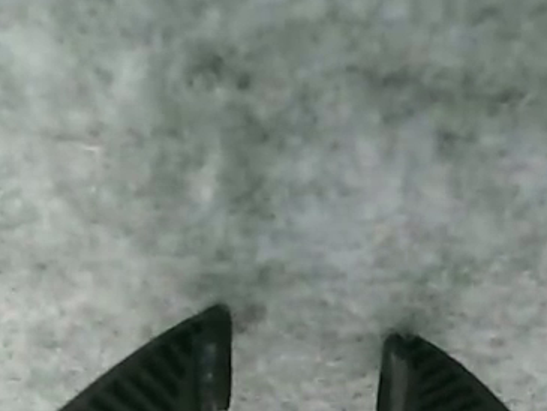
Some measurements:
camera depth of the point at (x=167, y=194): 11.2 centimeters
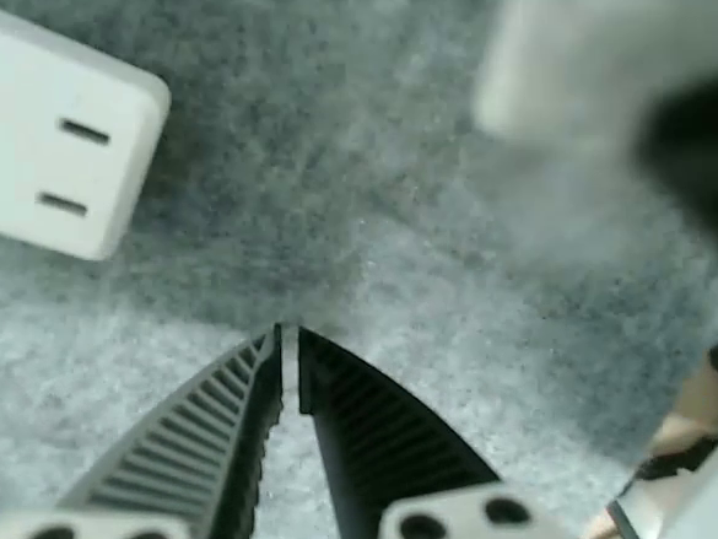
camera depth of the point at (x=502, y=317): 13.1 centimeters
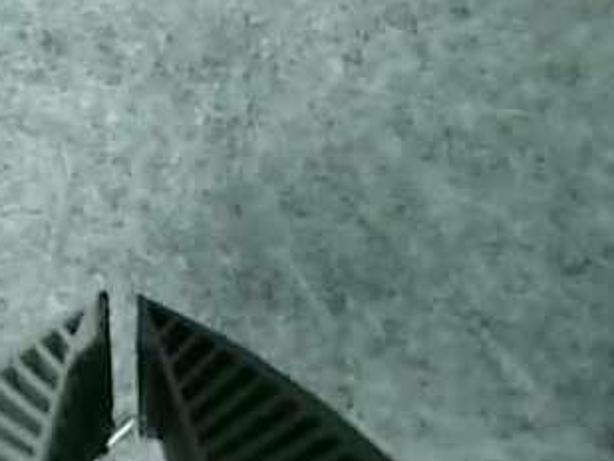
camera depth of the point at (x=30, y=312): 15.4 centimeters
